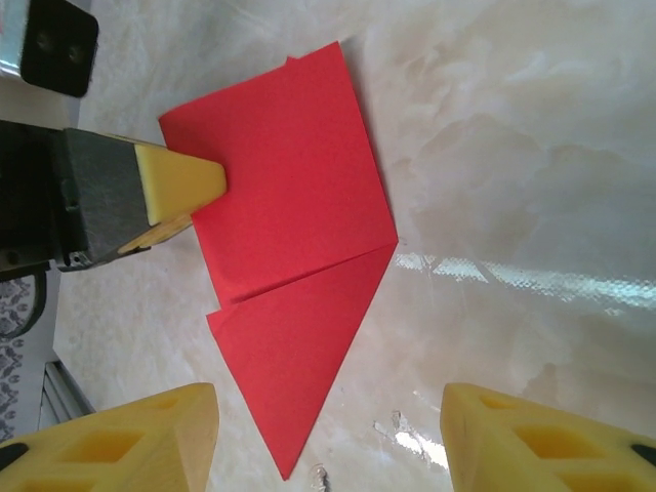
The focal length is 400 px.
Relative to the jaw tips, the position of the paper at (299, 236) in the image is higher.
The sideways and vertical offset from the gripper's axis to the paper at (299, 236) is 0.013m left and 0.001m up.
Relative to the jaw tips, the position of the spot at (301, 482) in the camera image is lower.
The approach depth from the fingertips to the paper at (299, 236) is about 0.093m.
